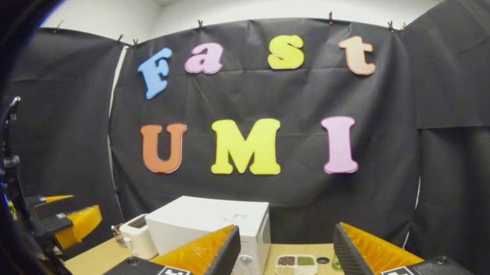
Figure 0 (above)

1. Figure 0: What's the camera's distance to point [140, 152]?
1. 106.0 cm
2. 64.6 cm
1
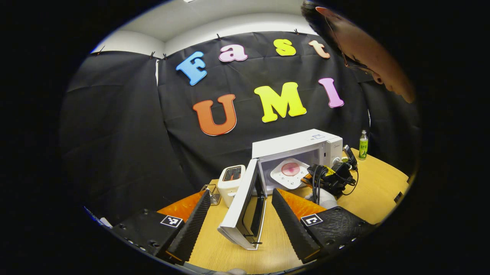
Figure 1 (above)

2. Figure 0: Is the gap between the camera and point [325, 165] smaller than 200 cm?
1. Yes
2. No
1
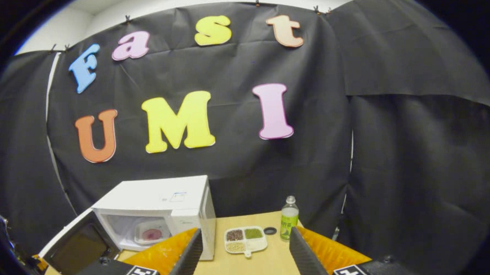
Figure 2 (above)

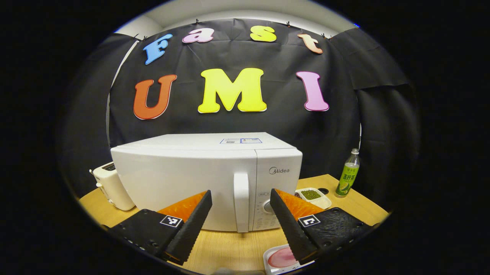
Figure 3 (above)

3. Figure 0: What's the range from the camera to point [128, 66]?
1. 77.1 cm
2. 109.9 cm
2
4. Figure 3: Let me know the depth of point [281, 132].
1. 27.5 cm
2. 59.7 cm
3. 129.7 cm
2
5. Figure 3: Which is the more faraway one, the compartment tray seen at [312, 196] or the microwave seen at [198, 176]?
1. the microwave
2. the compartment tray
2
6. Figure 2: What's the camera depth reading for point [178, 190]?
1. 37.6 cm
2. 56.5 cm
2
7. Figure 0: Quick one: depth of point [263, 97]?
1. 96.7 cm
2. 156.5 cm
1
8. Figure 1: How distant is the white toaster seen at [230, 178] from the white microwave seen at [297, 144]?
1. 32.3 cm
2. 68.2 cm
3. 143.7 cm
1
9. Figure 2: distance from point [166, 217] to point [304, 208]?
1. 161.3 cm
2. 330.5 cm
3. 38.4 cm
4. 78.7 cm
4
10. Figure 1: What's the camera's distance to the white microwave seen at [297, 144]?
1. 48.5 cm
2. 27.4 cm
1
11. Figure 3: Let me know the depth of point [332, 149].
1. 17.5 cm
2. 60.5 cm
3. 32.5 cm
2
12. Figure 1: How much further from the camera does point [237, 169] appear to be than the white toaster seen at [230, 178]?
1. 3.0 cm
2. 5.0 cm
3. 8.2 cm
3
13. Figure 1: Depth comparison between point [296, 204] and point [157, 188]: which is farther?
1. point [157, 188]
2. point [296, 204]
1
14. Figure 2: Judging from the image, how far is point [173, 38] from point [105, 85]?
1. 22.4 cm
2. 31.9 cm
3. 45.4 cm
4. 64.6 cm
3
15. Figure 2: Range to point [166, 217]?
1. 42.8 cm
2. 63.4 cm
1
